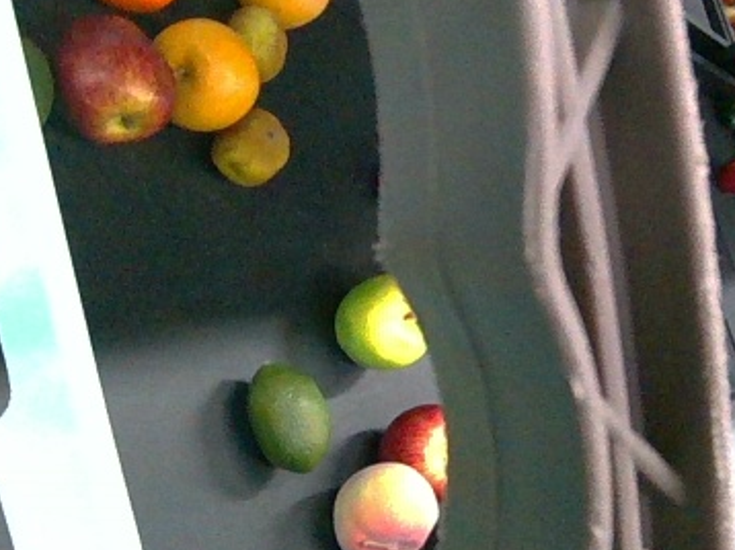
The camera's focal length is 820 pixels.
Q1. Which side edge of the image, left or right, would the lemon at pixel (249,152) reach if pushed sideways along the longest route out?
A1. right

Q2. To spot the lemon near the end of an edge-to-edge sweep of the photo, should the sweep begin at the right or left edge?
A2. right

